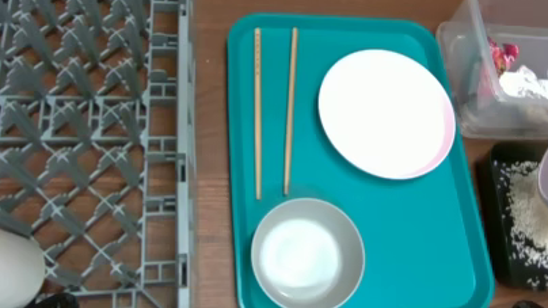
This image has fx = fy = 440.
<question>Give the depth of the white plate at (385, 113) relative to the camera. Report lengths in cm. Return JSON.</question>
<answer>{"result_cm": 58.7}</answer>
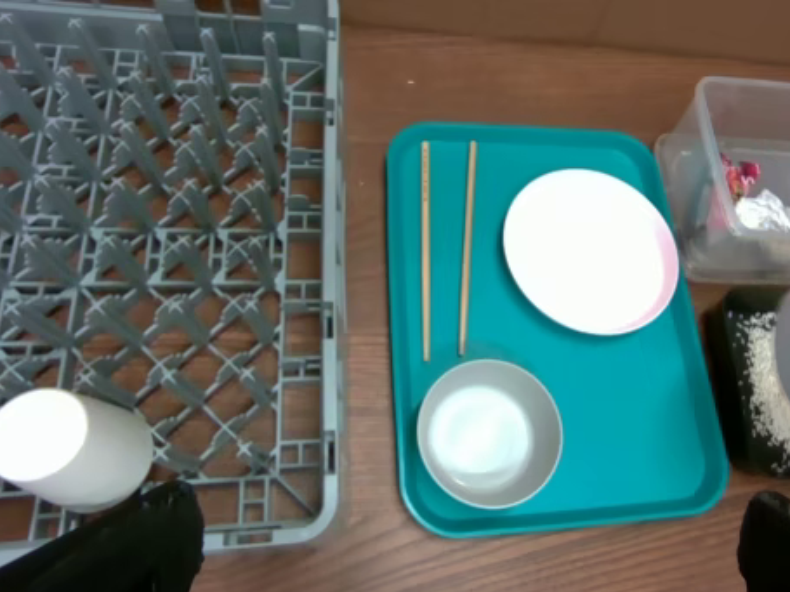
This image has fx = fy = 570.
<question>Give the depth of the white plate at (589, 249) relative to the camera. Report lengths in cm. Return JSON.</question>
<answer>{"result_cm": 58.8}</answer>
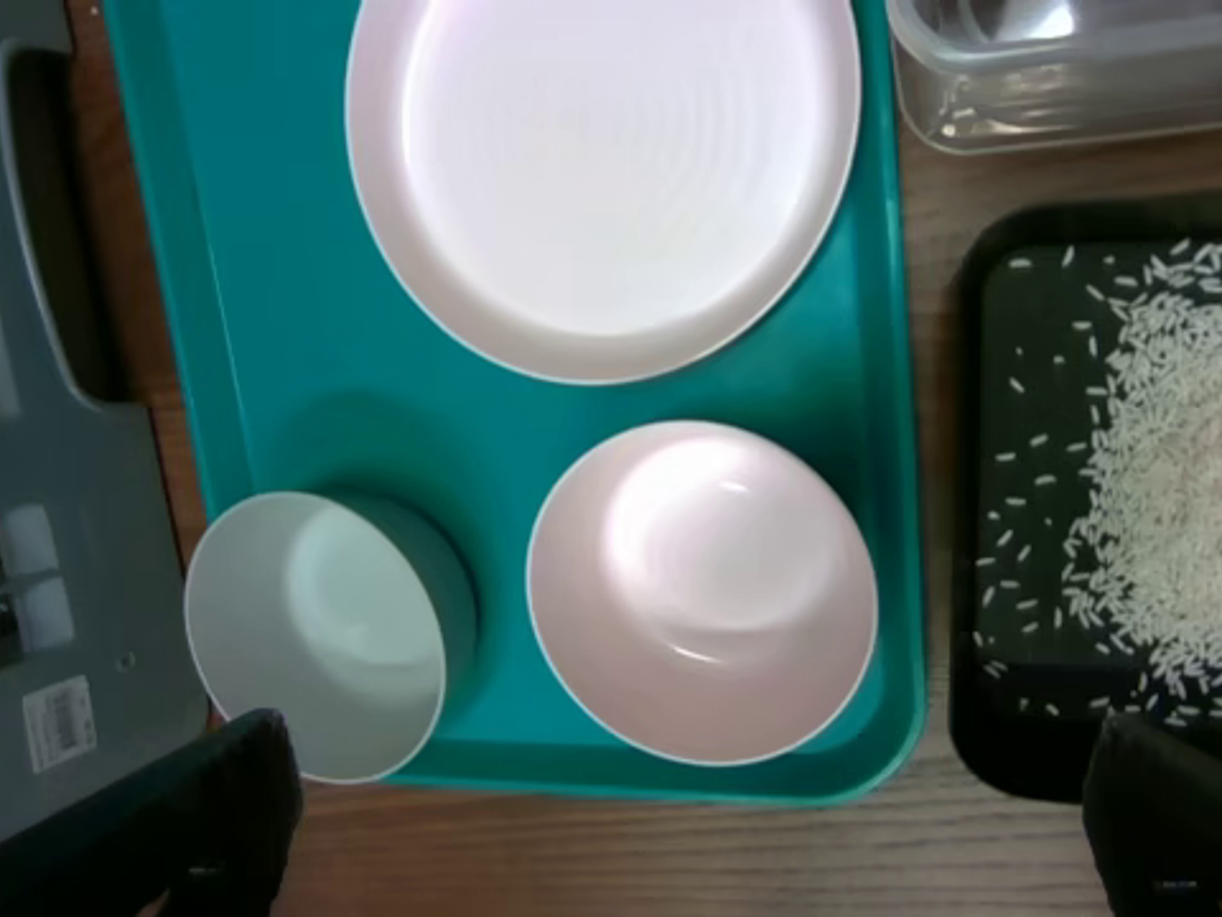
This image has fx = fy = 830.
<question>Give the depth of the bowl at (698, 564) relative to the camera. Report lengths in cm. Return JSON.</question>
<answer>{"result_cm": 30.9}</answer>
